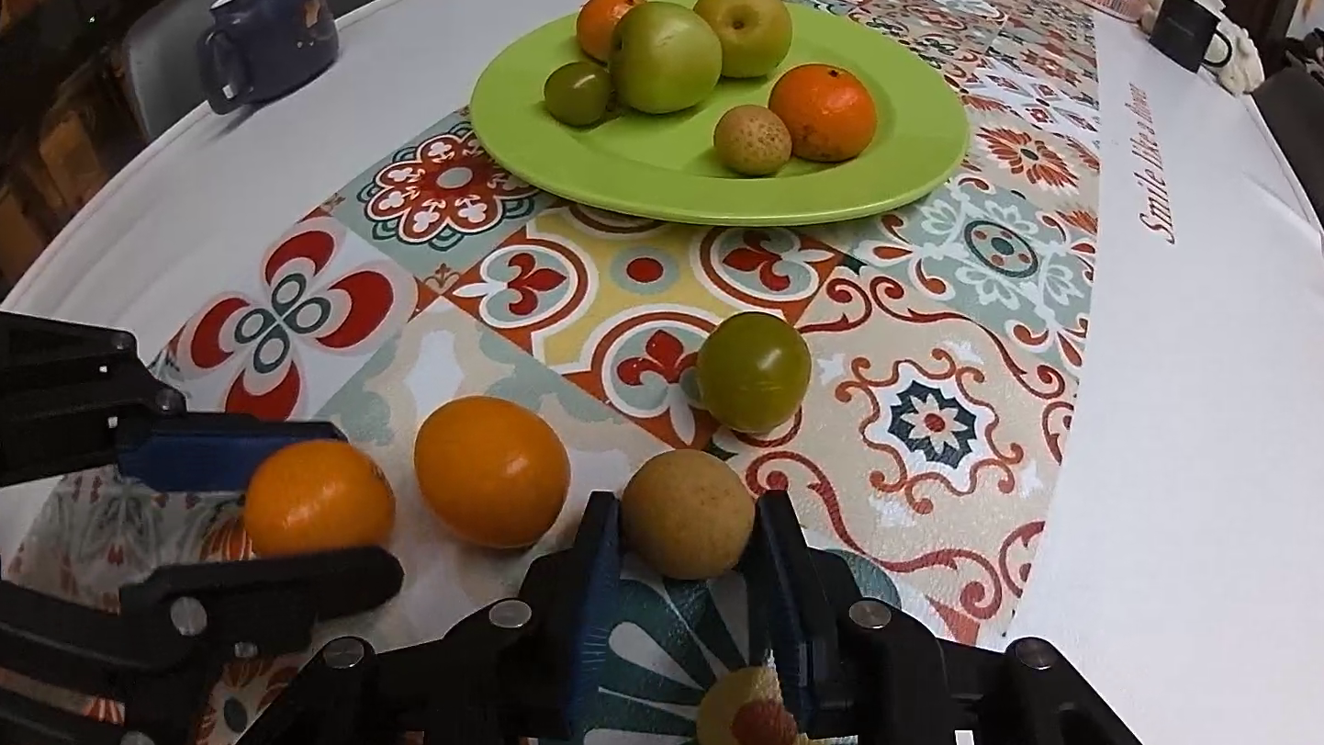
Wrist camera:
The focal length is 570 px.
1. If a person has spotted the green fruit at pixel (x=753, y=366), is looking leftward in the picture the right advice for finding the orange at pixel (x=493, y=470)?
yes
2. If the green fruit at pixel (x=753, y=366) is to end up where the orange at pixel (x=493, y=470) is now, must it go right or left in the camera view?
left
